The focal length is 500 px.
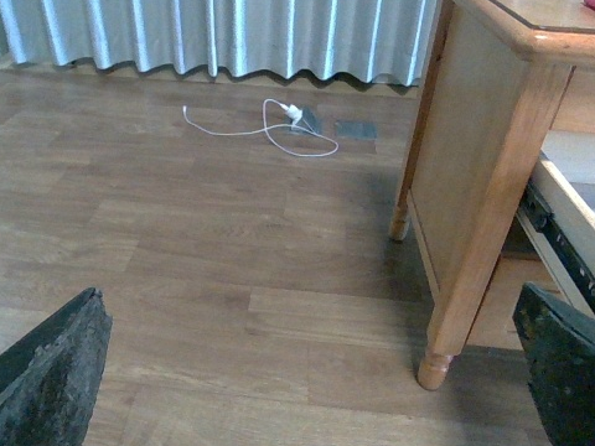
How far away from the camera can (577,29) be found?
0.431m

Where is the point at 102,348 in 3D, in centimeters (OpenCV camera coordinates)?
(-3.9, 2.5, 9.7)

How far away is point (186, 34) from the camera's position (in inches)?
68.25

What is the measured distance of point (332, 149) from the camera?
1.425m

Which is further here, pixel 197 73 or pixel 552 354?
pixel 197 73

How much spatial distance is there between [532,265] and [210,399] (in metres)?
0.461

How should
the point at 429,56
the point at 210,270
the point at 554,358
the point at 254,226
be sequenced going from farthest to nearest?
the point at 254,226, the point at 210,270, the point at 429,56, the point at 554,358

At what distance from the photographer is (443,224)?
2.349 ft

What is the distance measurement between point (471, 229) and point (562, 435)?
50.6 cm

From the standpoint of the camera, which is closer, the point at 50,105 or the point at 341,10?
the point at 50,105

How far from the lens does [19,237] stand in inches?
38.41

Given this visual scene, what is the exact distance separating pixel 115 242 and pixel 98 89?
90.7cm

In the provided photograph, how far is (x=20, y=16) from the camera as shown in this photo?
172.7 cm

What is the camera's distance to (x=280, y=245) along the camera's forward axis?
1.030 meters

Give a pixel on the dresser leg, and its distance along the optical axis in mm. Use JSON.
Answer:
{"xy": [435, 371], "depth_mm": 727}

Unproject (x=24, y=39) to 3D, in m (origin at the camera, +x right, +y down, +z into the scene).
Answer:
(-1.043, -0.703, 1.780)

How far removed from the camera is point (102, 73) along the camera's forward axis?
5.932 ft

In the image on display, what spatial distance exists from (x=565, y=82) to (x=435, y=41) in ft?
1.215
